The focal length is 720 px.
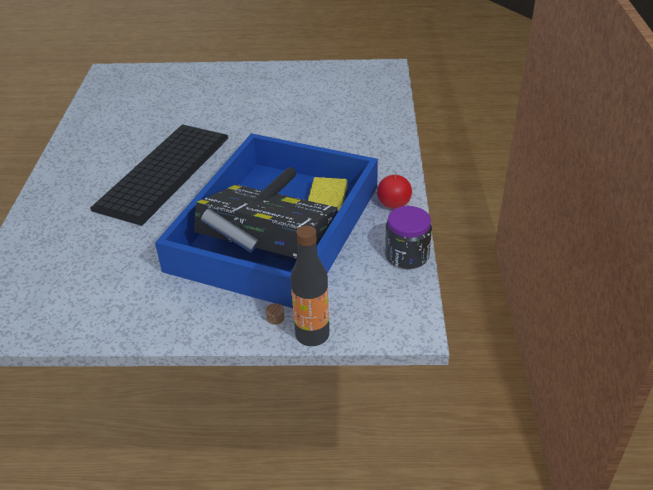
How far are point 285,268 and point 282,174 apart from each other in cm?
23.0

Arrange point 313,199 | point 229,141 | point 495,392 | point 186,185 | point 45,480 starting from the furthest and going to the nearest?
point 495,392 → point 45,480 → point 229,141 → point 186,185 → point 313,199

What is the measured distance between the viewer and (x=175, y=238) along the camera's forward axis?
138.0 cm

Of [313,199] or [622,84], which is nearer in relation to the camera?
[622,84]

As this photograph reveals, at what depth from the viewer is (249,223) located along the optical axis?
1.328m

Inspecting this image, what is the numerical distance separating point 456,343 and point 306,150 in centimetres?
89.5

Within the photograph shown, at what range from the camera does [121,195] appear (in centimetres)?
155.1

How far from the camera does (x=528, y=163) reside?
6.611 ft

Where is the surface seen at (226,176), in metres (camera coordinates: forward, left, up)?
(1.522, 0.211, 0.144)

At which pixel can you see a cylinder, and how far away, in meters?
[275,314], 1.267 meters

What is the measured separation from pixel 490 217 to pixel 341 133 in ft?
3.445

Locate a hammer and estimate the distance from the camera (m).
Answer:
[234, 225], 1.323 m

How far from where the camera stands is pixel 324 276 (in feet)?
3.791

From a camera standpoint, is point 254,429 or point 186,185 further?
point 254,429

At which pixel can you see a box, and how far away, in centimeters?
(266, 218), 131.8 centimeters

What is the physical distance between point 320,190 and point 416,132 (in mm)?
355

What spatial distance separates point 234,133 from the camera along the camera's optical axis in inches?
69.25

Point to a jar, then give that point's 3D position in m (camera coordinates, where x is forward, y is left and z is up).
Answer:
[408, 237], at (1.322, -0.150, 0.014)

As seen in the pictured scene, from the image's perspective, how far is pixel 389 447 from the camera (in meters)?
1.905

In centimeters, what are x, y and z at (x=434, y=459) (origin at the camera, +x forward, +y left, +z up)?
(187.3, -27.9, -55.7)

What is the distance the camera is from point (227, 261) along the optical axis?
129.6cm
